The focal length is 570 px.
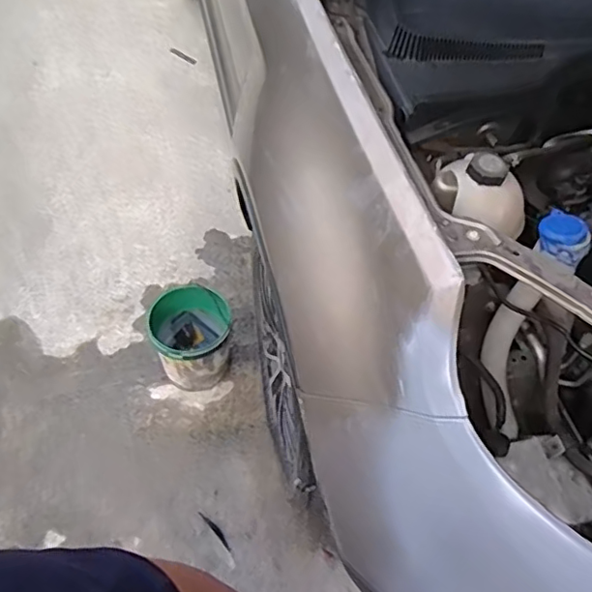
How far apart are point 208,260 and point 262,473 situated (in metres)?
0.74

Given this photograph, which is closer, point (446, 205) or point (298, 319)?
point (446, 205)

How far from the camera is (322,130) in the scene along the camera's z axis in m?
0.86

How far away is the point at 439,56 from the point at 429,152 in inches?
6.43

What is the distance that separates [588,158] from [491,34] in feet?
0.91

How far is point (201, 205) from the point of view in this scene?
1996 millimetres

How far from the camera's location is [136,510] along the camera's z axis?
139.2cm

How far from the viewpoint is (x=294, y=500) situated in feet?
4.62

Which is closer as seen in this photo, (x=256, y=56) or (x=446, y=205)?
(x=446, y=205)

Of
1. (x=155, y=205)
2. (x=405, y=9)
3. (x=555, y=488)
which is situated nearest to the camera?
(x=555, y=488)

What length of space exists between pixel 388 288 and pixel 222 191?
1461 millimetres

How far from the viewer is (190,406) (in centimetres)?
155.5

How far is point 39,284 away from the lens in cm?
173.4

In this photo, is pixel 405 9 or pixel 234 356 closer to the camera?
pixel 405 9

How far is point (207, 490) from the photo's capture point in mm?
1412

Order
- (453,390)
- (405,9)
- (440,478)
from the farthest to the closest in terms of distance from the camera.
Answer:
(405,9) → (440,478) → (453,390)

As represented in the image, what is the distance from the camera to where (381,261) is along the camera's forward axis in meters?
0.74

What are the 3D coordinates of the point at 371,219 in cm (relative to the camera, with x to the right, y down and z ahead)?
(10.2, -10.3, 76.3)

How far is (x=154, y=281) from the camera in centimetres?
179.4

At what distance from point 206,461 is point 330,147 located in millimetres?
931

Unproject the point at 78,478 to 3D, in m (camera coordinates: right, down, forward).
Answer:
(-0.548, 0.460, 1.439)

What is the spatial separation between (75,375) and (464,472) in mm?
1187

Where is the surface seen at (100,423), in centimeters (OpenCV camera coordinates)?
(-52.0, 33.7, 151.2)
